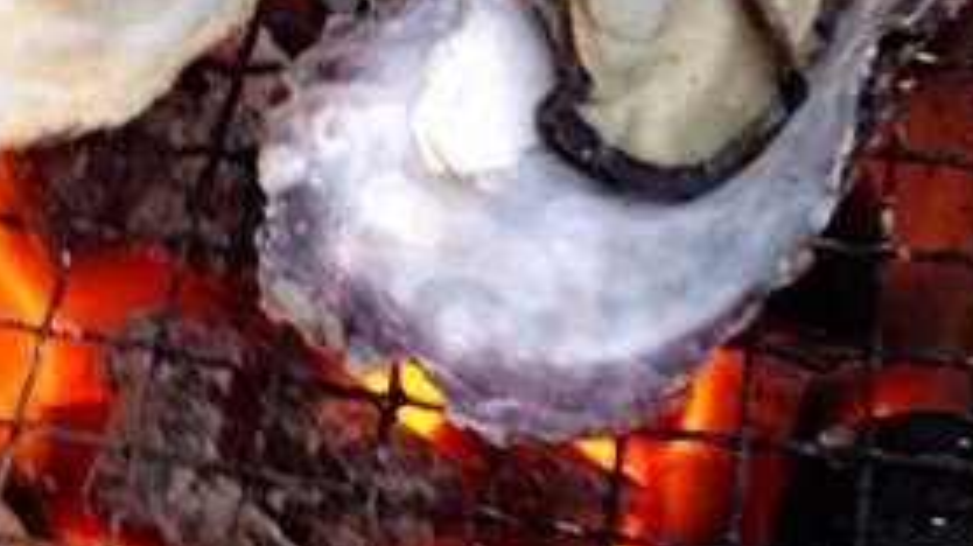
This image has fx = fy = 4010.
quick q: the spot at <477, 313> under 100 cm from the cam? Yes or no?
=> yes
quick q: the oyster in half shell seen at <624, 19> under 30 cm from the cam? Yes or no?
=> no
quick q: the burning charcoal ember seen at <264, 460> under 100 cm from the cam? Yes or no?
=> yes
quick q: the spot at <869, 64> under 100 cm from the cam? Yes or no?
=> yes
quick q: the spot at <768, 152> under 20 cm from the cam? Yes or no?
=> no
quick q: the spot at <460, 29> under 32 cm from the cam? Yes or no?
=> no
